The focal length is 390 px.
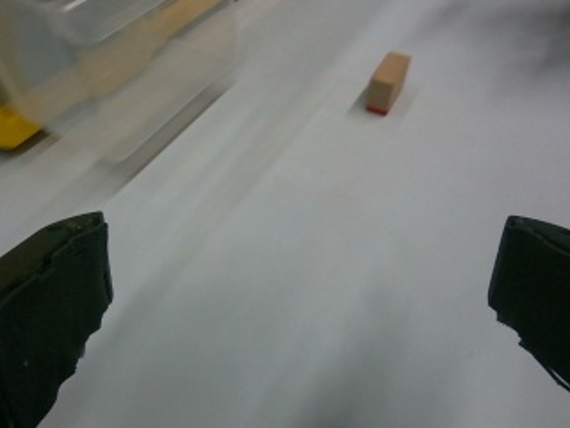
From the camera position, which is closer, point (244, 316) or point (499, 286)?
point (499, 286)

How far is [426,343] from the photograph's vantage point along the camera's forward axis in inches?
6.46

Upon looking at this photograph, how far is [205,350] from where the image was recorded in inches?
6.23

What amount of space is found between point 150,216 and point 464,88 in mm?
228

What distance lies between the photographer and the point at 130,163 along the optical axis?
224 millimetres

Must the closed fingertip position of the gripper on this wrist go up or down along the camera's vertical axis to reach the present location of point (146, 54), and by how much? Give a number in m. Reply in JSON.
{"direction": "up", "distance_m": 0.085}

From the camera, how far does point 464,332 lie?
168 millimetres

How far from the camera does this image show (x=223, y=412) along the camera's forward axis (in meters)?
0.144

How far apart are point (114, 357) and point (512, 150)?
0.793 ft

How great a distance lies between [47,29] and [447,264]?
0.198 metres

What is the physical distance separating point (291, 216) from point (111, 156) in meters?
0.099

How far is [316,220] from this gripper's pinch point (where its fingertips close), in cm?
8.9

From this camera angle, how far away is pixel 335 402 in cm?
14.9

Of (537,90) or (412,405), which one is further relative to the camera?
(537,90)

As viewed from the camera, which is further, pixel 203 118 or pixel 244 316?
pixel 203 118

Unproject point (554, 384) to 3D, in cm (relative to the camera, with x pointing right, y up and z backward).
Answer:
(10.6, -6.7, -15.7)

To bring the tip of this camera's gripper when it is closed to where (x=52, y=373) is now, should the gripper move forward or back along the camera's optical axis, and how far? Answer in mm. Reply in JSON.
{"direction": "back", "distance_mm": 48}

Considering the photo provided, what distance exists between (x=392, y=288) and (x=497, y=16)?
289 millimetres

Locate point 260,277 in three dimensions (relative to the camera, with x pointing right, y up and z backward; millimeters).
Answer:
(-11, -29, -180)

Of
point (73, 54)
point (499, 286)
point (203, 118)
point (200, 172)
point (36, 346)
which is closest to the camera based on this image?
point (36, 346)

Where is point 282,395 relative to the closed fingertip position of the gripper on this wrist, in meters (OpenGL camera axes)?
(-0.004, -0.062, -0.035)

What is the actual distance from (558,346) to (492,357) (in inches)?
3.84

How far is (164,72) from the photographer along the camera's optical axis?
203 millimetres

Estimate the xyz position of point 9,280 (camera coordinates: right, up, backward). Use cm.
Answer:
(-4.3, -1.1, -5.8)

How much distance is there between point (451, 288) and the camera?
0.180 meters

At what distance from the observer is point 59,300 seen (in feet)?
0.222

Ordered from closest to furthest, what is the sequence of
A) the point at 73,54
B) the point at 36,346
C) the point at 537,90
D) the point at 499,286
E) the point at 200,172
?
the point at 36,346, the point at 499,286, the point at 73,54, the point at 200,172, the point at 537,90
